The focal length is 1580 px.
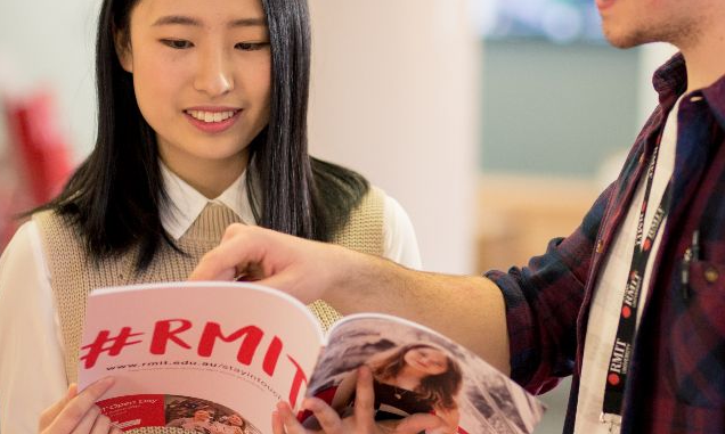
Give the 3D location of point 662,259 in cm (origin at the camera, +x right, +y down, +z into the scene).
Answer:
(26, 4, 135)

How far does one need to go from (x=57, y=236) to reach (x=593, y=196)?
22.8ft

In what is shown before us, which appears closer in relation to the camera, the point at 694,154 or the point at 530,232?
the point at 694,154

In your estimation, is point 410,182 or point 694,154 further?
point 410,182

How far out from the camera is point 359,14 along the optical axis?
2.84 metres

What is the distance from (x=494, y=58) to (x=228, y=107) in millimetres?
8647

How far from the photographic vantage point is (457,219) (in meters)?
3.09

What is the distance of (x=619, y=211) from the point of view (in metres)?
1.50

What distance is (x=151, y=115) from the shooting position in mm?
1624

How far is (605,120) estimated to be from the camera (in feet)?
32.6

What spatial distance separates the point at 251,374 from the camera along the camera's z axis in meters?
1.46

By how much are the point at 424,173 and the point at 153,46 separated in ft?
4.63

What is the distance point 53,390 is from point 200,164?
28 cm

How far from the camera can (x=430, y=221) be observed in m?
3.02

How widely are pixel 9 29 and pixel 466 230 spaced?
5.84 meters

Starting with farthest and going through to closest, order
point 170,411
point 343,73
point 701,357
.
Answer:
point 343,73 → point 170,411 → point 701,357

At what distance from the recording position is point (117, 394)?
1.48 m

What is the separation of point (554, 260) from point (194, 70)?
1.40 feet

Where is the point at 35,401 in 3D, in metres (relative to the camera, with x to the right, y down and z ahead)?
(-0.33, 0.19, 1.62)

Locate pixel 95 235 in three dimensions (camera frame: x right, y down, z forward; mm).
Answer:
(-276, 19, 1649)

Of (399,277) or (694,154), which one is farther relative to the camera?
(399,277)

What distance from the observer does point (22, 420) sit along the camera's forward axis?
162 centimetres

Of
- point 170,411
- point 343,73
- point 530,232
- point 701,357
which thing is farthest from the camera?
point 530,232
